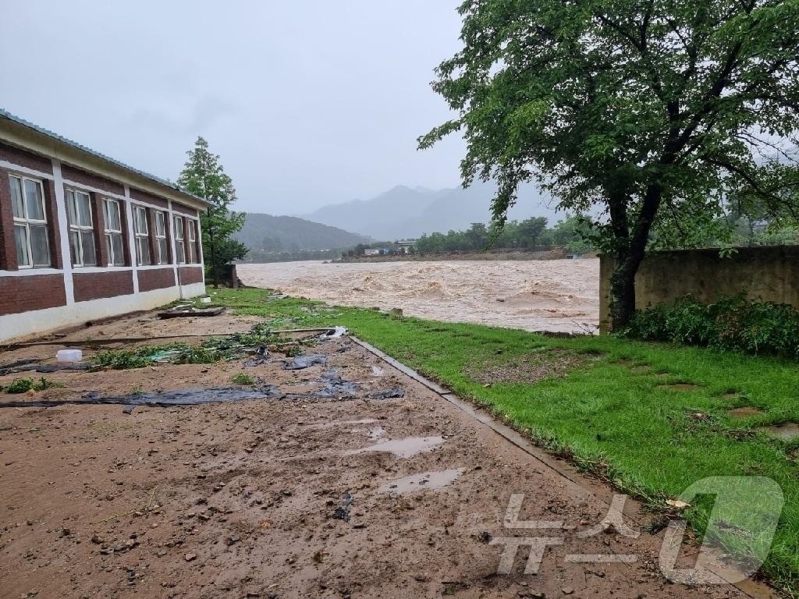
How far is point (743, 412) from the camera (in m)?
4.301
